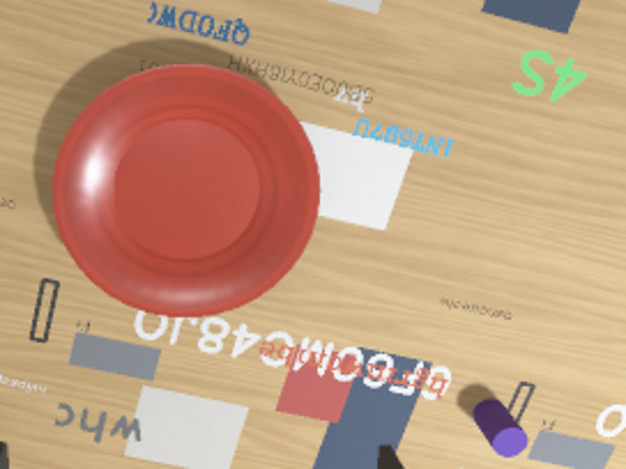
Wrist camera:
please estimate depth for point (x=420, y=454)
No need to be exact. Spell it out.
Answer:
forty-eight centimetres
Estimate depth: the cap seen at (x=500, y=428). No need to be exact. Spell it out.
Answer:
forty-five centimetres
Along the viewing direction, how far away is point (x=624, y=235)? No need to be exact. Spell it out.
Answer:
forty-five centimetres
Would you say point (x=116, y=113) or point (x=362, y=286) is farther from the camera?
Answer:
point (x=362, y=286)
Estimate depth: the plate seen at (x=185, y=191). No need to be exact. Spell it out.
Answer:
thirty-seven centimetres
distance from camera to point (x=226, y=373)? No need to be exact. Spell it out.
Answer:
forty-three centimetres
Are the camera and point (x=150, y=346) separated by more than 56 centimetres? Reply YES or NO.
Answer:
NO
